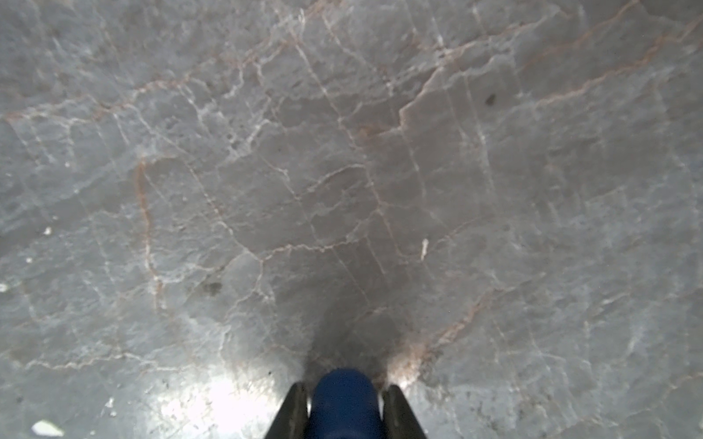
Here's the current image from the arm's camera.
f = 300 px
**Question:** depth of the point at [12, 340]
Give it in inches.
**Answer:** 3.5in

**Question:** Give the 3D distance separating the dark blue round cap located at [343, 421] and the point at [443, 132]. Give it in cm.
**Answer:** 8.2cm

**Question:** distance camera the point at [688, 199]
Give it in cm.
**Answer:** 10.0cm

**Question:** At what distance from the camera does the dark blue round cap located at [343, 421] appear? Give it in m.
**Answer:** 0.078m

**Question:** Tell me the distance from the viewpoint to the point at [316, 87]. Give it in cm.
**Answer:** 8.7cm

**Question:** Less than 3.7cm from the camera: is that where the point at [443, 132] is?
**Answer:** no

